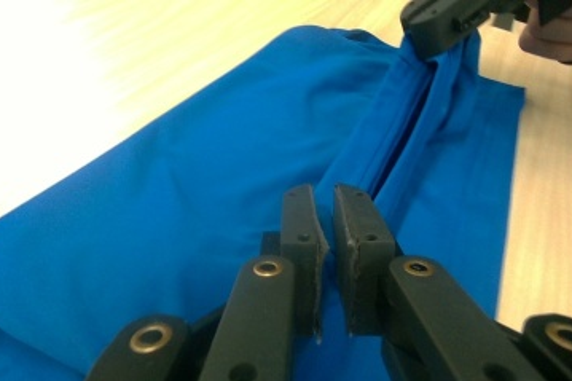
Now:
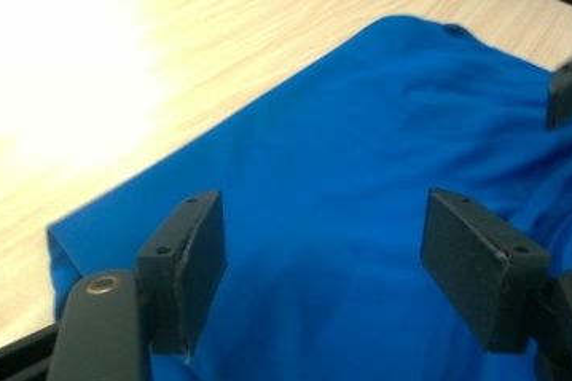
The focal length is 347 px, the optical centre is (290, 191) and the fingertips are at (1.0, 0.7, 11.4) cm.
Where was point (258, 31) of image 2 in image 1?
[173, 52]
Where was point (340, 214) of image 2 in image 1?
[241, 214]
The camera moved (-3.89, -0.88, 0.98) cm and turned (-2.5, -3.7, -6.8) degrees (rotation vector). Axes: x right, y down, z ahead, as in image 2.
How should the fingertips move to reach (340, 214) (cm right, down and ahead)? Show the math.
In image 1: (241, 214)
Lens distortion: small
Corrected for the turn = (241, 214) rotated by (2.5, 3.7, 6.8) degrees = (262, 194)
Shift in x = 262 - 340 = -78 px
Pixels from centre = 262 - 290 = -28 px
Depth = (focal length * move right - pixels from centre * move ahead) / shift = (347 * (-3.89) - (-28) * 0.98) / (-78) = (-1349.83 - (-27.44)) / (-78) = -1322.39 / (-78) = 17.0 cm
Right of the camera = (x - centre x) * depth / focal length = (340 - 290) * 17.0 / 347 = 2.4 cm
Down from the camera = (y - centre y) * depth / focal length = (214 - 191) * 17.0 / 347 = 1.1 cm
From the fingertips = (right, down, depth) - fingertips = (2.4, 1.1, 17.0) - (1.0, 0.7, 11.4) = (1.4, 0.4, 5.6) cm
Is that point where the fingertips would close? no
